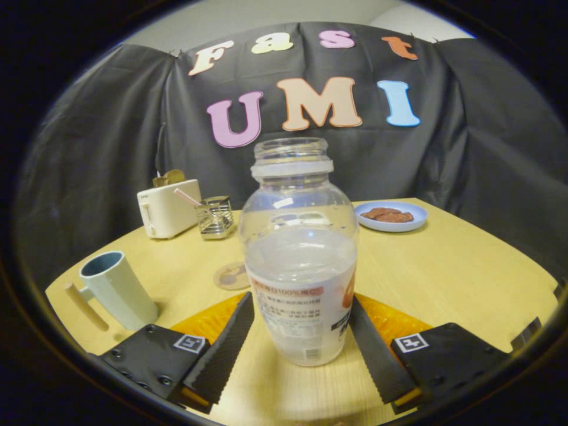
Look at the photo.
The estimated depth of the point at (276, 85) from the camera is 73.1 cm.
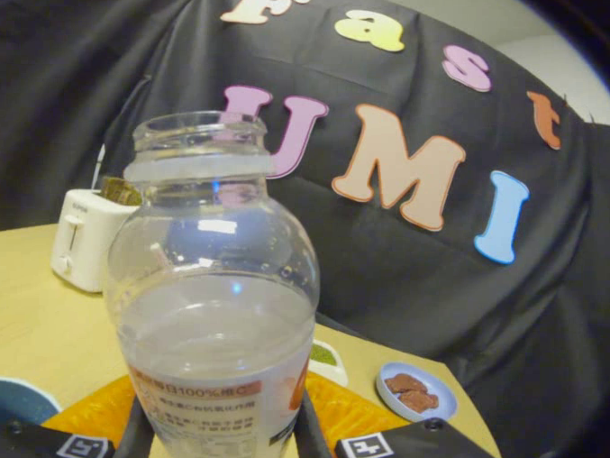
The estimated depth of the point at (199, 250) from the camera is 6.9 cm.
